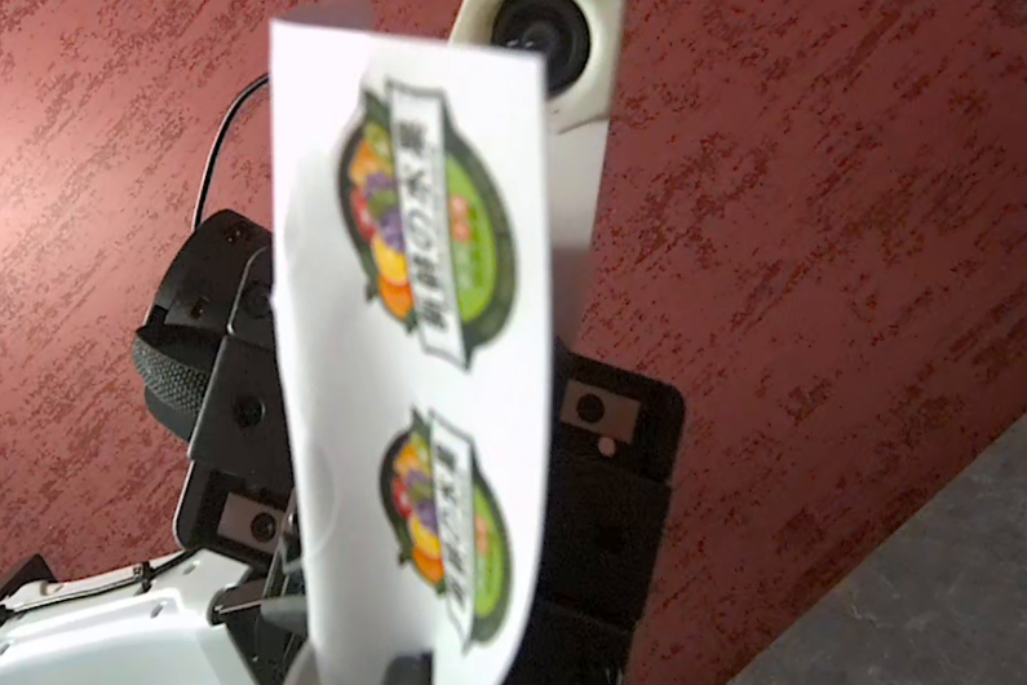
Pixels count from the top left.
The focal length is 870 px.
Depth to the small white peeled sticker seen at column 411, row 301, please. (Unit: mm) approximately 81mm
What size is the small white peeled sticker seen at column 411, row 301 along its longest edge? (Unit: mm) approximately 57mm
